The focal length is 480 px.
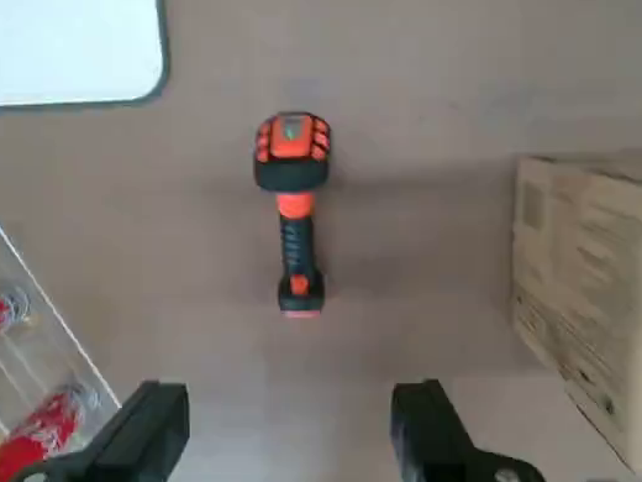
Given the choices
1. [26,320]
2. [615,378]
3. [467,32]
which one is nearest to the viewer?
[615,378]

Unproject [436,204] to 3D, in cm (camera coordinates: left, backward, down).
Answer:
(-12.5, -51.8, -4.0)

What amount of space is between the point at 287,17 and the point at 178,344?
38.4 cm

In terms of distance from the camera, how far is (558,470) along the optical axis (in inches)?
23.93

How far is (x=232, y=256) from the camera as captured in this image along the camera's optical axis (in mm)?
540

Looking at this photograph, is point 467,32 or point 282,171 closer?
point 282,171

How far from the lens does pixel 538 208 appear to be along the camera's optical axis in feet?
1.48

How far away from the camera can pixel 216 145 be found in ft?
1.67

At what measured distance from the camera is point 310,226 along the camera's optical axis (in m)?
0.46

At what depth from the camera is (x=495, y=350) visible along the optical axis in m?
0.56

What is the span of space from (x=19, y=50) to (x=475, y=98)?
473mm

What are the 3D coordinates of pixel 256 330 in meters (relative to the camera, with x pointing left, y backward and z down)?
(0.076, -0.563, 0.105)

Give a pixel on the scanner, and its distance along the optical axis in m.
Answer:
(290, 209), 0.442 m

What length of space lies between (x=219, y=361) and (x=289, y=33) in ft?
1.24

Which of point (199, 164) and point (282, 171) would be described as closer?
point (282, 171)

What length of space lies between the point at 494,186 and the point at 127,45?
409 mm

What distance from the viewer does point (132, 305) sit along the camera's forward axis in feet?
1.83

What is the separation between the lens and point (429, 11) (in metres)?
0.47
